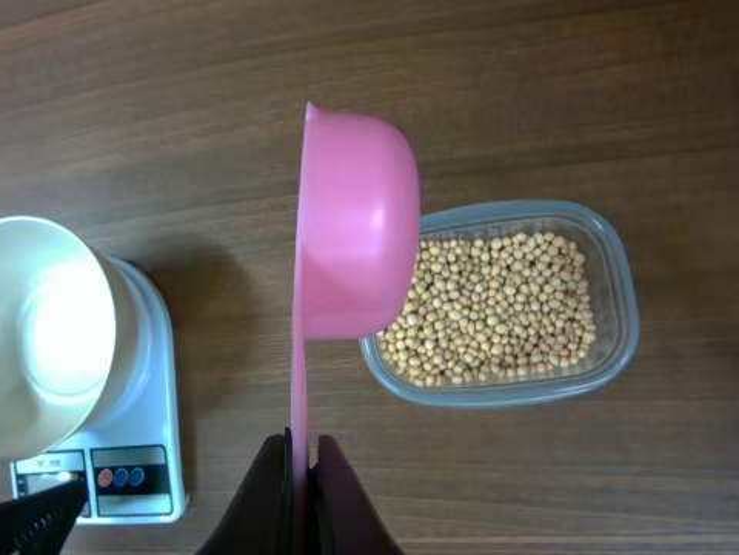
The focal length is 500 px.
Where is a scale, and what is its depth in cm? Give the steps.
Pixel: (120, 455)
Opposite edges: (79, 524), (172, 335)
Span in the image = sqrt((172 - 79)**2 + (524 - 335)**2) = 211 px
Physical span ~ 17.2 cm
Distance from the camera = focal length * physical span / span in the image = 500 * 17.2 / 211 = 40.8 cm
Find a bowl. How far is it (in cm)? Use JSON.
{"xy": [487, 221], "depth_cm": 31.3}
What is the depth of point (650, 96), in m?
0.366
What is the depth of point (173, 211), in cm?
44.0
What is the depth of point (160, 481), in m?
0.389
